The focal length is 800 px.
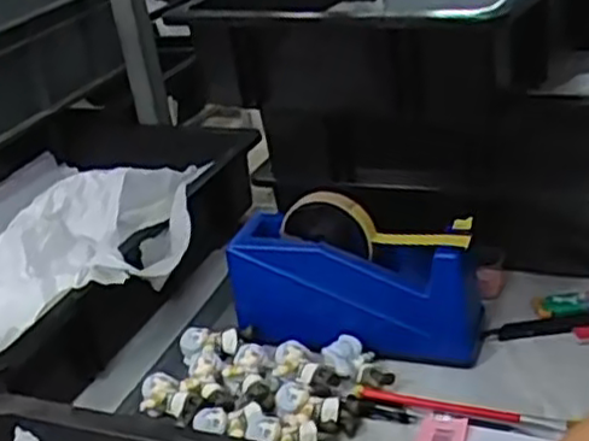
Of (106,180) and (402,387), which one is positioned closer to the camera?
(402,387)

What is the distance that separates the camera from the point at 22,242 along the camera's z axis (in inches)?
27.67

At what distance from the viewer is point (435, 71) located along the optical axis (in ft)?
1.801

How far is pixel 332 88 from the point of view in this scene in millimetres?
603

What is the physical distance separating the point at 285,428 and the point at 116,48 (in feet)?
1.679

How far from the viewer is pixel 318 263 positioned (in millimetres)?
621

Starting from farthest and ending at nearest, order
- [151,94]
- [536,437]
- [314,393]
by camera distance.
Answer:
[151,94]
[314,393]
[536,437]

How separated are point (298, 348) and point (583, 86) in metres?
0.287

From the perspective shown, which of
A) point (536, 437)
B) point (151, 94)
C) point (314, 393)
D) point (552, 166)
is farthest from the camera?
point (151, 94)

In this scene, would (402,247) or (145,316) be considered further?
(145,316)

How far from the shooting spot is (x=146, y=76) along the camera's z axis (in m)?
0.905

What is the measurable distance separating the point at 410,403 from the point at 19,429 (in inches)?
10.58

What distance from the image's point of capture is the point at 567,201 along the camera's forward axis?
616 millimetres

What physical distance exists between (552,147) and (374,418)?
255mm

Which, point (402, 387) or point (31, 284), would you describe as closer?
point (402, 387)

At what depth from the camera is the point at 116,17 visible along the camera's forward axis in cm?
88.7

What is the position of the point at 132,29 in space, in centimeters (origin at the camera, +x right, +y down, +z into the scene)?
(-18.2, -21.5, 89.2)

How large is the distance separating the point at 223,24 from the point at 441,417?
340 millimetres

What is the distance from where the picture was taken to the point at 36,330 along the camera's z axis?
612mm

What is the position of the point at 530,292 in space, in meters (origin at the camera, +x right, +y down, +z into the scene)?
(0.193, 0.059, 0.655)

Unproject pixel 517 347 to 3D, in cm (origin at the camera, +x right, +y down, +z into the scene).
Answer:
(17.1, 9.8, 61.3)

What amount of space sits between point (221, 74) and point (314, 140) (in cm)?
10.1

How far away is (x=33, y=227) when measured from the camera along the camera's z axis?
70.7cm
